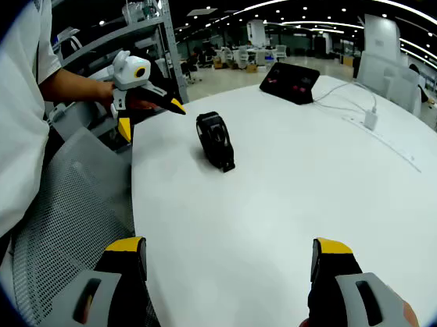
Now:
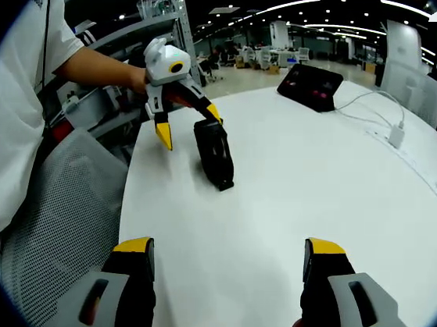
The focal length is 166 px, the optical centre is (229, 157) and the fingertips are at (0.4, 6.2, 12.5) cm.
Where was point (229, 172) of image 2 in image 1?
[230, 156]
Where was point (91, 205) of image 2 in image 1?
[100, 200]
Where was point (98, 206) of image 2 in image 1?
[107, 200]
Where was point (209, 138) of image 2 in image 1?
[211, 128]
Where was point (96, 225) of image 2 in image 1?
[106, 218]
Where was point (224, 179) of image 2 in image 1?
[227, 162]
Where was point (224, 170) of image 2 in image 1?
[226, 155]
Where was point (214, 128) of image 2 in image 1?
[215, 120]
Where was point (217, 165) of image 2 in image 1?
[219, 151]
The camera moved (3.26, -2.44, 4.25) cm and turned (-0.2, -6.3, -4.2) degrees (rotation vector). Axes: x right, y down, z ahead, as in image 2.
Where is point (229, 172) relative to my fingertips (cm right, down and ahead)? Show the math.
Match in image 1: (230, 156)
Lens distortion: small
Corrected for the turn = (230, 156) rotated by (0.2, 6.3, 4.2) degrees = (248, 156)
Parallax in x = 248 − 229 = 19 px
Pixels from centre = 248 − 229 = 19 px
Depth = (focal length × move right − pixels from centre × move ahead) / parallax = (166 × 3.26 − 19 × 4.25) / 19 = (541.16 − 80.75) / 19 = 460.41 / 19 = 24.2 cm
Right of the camera = (x − centre x) × depth / focal length = (229 − 229) × 24.2 / 166 = 0.0 cm
Down from the camera = (y − centre y) × depth / focal length = (172 − 157) × 24.2 / 166 = 2.2 cm
Offset = (right, down, depth) − fingertips = (0.0, 2.2, 24.2) − (0.4, 6.2, 12.5) = (-0.4, -4.0, 11.7) cm
Is that point where the fingertips would close? no
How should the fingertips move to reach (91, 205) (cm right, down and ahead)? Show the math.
Match in image 1: (100, 200)
Lens distortion: too large to triangulate
Depth by eye ≈ 20.6 cm
Right of the camera ≈ -24.1 cm
Down from the camera ≈ 8.5 cm
Offset = (right, down, depth) − fingertips = (-24.1, 8.5, 20.6) − (0.4, 6.2, 12.5) = (-24.5, 2.3, 8.1) cm
Is that point where the fingertips would close? no
